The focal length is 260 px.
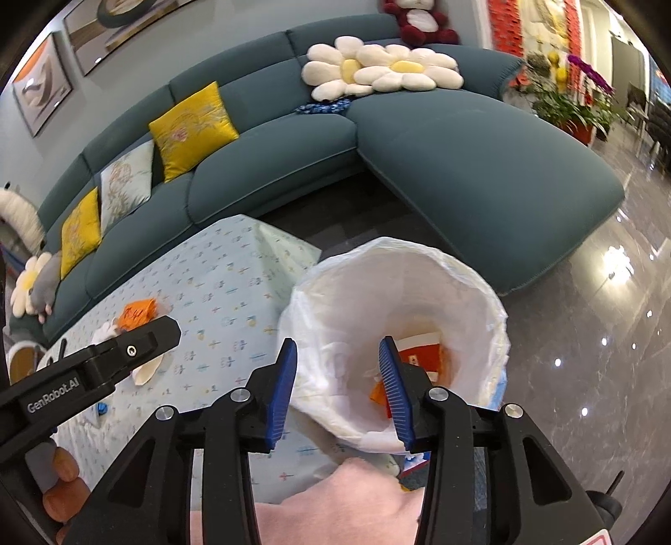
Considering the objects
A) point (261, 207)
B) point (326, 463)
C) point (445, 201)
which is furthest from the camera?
point (261, 207)

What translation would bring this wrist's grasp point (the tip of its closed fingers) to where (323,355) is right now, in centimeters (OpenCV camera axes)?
(-1.7, 4.4, 14.8)

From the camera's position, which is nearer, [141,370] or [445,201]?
[141,370]

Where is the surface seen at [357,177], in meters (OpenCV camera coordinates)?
(0.103, -0.538, 1.261)

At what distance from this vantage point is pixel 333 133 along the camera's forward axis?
847 mm

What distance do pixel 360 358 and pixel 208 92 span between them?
4.477ft

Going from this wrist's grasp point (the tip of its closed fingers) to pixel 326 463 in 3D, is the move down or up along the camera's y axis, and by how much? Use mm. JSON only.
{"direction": "down", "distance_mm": 156}

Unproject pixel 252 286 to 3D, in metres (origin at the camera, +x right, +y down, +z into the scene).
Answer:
(-0.134, 0.007, 0.396)

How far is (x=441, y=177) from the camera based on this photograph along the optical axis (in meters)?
0.531

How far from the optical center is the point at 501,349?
226 millimetres

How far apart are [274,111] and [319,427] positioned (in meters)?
1.367

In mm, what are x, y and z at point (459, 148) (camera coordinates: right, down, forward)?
(311, -342, 550)

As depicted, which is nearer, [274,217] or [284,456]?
[284,456]

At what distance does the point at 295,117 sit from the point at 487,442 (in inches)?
48.11

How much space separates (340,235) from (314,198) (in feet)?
1.023

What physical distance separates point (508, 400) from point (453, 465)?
2.350 ft

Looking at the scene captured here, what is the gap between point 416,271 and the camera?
0.354m

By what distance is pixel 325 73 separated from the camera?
3.332ft

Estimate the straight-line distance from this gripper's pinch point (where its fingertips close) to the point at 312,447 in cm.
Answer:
18.0

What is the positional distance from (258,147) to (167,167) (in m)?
0.549

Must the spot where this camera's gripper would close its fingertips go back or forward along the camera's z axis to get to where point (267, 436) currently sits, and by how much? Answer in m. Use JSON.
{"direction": "back", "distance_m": 0.061}

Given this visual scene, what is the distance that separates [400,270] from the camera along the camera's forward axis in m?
0.363

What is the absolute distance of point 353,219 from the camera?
109.1 cm

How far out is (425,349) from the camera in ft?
1.363

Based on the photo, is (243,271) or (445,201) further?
(445,201)

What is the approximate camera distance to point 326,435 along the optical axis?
260mm

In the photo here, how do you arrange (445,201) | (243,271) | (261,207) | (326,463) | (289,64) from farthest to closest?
(289,64)
(261,207)
(445,201)
(243,271)
(326,463)
